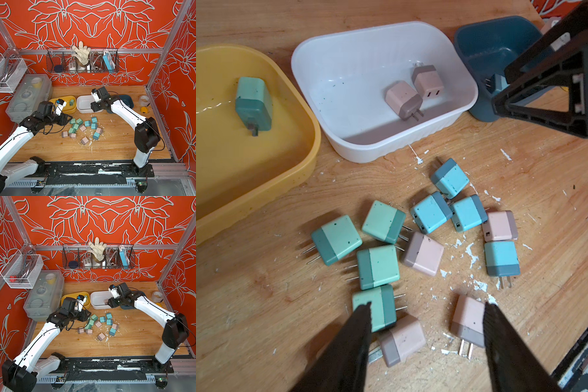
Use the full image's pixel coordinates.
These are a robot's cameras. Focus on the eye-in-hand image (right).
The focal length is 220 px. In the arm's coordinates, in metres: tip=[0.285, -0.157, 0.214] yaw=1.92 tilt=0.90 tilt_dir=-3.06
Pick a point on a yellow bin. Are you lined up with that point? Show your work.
Yellow bin: pixel (209, 162)
Spot straight below the gripper: (377, 296)
Offset right in the image: about -0.202 m
Offset up in the image: about 0.135 m
Image right, in the arm's axes = (cos(yaw), sin(yaw)) = (cos(1.92), sin(1.92)) = (-0.342, 0.940)
Image up, in the arm's axes = (-sin(yaw), cos(yaw)) = (-0.940, -0.342)
Move = offset right * image right + offset up * image up = -0.202 * (-0.342, 0.940) + 0.135 * (-0.940, -0.342) = (-0.058, -0.236) m
New position = tip + move = (0.285, -0.157) + (-0.058, -0.236) = (0.227, -0.393) m
Distance to move = sqrt((-0.058)^2 + (-0.236)^2) = 0.243 m
Lined up (within 0.02 m)? 0.243 >= 0.02, so no
